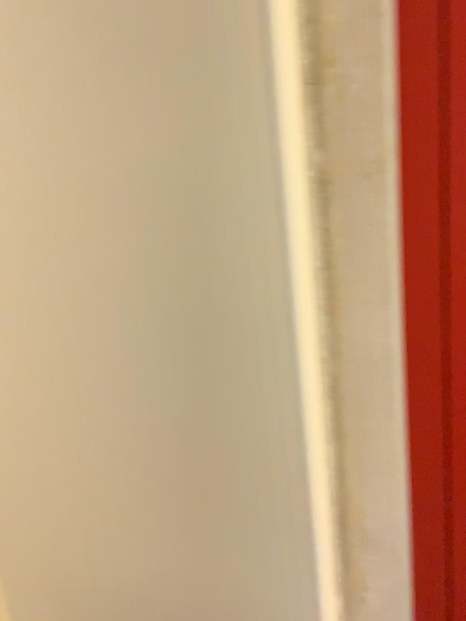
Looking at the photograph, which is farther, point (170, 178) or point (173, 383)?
point (173, 383)

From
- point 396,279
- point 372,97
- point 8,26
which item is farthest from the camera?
point 396,279

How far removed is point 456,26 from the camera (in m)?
0.82

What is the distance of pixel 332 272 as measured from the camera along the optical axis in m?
1.02

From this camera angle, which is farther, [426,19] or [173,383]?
[173,383]

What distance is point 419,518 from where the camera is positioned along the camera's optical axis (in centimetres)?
112

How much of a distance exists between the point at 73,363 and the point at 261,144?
1.26 ft

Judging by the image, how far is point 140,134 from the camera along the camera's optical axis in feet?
2.83

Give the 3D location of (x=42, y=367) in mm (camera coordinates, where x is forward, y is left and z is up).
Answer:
(848, 221, -65)

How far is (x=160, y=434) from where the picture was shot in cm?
96

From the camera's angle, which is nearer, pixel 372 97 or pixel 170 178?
pixel 170 178

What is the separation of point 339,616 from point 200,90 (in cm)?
91

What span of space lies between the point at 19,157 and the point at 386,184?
1.59ft

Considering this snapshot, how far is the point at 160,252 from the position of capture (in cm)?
89

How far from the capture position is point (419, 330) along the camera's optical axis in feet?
3.27

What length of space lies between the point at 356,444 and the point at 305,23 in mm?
636

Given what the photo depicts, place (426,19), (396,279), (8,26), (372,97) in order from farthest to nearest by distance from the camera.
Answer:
1. (396,279)
2. (372,97)
3. (426,19)
4. (8,26)

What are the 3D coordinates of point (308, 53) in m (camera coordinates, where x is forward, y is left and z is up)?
(0.89, -0.10, 0.33)

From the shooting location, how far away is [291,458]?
119cm

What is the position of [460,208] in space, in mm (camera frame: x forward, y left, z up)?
(921, -298, 133)

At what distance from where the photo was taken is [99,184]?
0.83m

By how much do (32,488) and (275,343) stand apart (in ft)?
1.32

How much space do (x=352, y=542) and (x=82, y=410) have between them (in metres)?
0.55
